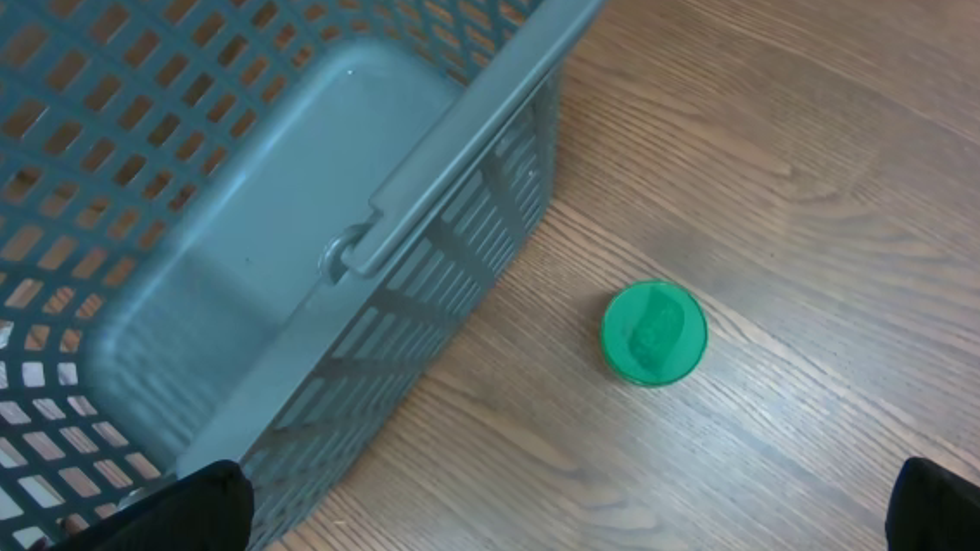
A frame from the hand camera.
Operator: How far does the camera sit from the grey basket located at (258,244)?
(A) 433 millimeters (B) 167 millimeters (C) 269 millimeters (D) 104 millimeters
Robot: (A)
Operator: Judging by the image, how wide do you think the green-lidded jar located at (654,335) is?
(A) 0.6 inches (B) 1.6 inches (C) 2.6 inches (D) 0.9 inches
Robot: (C)
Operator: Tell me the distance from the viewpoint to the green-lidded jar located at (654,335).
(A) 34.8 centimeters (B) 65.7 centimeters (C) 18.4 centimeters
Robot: (A)
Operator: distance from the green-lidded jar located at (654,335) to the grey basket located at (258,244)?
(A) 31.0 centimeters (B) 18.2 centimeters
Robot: (A)
